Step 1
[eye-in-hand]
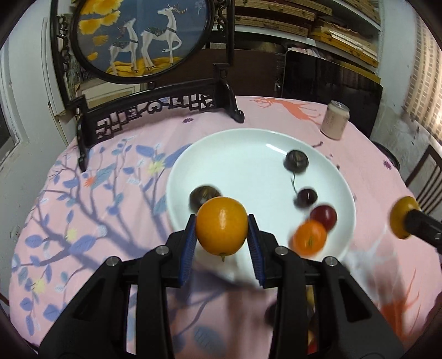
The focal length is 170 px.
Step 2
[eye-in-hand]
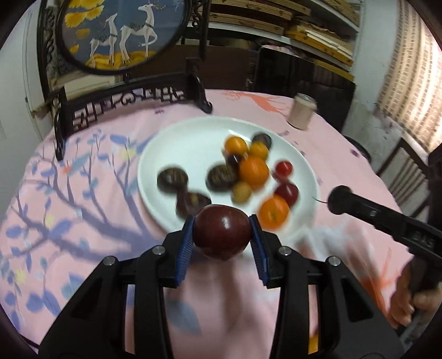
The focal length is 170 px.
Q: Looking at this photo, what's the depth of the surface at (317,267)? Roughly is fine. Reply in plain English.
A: 7 cm or so.
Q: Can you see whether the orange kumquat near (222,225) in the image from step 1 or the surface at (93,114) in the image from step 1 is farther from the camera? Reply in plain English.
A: The surface at (93,114) in the image from step 1 sits farther back.
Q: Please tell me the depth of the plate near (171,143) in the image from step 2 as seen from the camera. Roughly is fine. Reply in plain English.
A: Its depth is about 26 cm.
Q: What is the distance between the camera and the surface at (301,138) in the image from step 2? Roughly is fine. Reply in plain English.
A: Estimated at 38 cm.
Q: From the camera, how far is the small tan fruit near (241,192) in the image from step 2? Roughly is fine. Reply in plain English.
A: The depth is 20 cm.
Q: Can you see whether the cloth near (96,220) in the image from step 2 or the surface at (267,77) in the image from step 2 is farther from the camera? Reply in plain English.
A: The surface at (267,77) in the image from step 2 lies farther out.
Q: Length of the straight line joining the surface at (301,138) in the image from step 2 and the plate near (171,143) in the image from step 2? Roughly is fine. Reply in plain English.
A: Around 30 cm.
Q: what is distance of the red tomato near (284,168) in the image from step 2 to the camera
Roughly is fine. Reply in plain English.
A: The camera is 24 cm from the red tomato near (284,168) in the image from step 2.
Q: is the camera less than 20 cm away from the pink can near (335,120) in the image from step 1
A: no
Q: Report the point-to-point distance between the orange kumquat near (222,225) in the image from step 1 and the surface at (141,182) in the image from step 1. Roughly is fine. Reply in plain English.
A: Straight line: 19 cm.
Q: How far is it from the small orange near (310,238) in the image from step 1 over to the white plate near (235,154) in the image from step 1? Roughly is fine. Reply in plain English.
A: Just about 18 cm.
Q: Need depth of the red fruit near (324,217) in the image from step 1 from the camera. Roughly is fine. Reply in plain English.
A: It's 16 cm away.
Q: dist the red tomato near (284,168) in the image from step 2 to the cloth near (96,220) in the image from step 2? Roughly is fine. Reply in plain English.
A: roughly 27 cm
